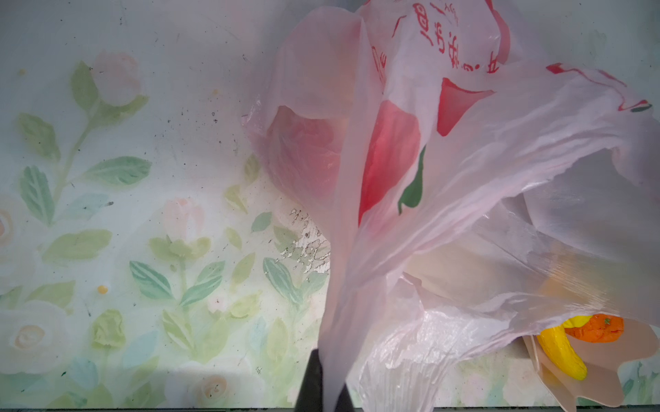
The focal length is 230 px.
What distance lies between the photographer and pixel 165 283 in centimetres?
23.7

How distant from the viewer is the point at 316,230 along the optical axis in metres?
0.272

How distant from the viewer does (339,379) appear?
2.86 inches

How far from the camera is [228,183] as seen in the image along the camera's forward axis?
0.807 feet

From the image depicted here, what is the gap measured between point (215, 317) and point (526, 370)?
479mm

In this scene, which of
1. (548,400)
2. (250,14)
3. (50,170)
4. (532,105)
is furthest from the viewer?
(548,400)

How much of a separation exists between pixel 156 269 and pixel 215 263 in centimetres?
5.5

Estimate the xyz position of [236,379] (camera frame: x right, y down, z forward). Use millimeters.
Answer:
(-95, 162, 259)

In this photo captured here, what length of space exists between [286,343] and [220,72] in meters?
0.284

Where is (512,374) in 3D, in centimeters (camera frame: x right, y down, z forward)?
(30.2, 21.9, 36.4)

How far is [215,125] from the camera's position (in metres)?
0.240

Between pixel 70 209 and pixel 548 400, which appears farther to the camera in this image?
pixel 548 400

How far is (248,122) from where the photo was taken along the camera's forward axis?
24.6cm

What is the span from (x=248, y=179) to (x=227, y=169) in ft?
0.076

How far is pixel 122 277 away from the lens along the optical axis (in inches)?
8.95

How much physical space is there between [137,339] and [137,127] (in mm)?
196

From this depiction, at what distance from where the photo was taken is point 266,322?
0.864ft

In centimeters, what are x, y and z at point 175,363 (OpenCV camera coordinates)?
(-15.3, 13.5, 24.3)

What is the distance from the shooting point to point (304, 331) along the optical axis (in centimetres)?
27.5

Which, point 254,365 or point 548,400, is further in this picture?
point 548,400

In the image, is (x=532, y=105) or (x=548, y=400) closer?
(x=532, y=105)

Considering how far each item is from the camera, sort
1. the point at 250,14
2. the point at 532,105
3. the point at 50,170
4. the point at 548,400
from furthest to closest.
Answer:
the point at 548,400 > the point at 250,14 > the point at 50,170 > the point at 532,105

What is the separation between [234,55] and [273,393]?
352 millimetres
